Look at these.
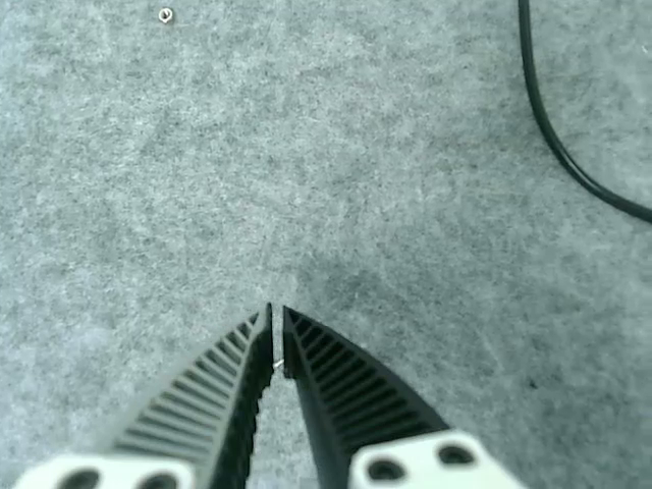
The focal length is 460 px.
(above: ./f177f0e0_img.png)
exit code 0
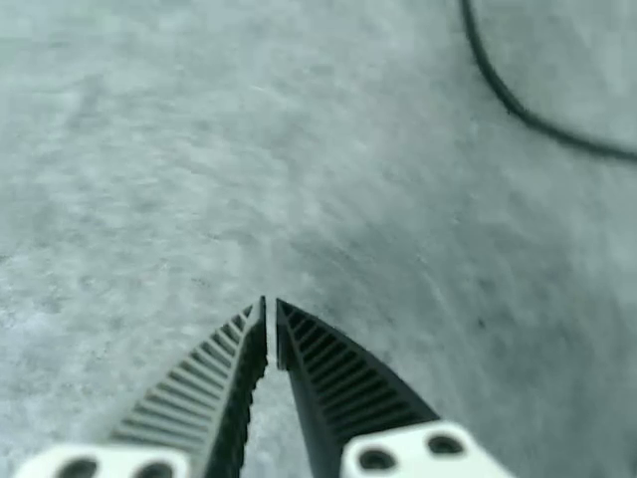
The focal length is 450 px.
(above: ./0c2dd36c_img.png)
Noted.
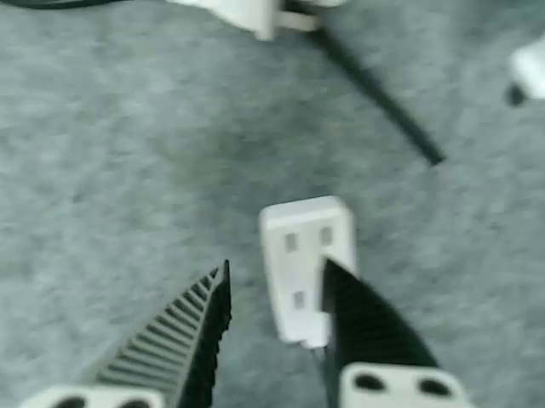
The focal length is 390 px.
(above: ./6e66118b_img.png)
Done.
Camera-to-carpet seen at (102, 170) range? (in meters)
0.13
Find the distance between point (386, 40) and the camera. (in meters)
0.12
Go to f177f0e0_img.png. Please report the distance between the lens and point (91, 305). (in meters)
0.18
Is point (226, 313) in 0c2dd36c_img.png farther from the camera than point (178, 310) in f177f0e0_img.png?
No.
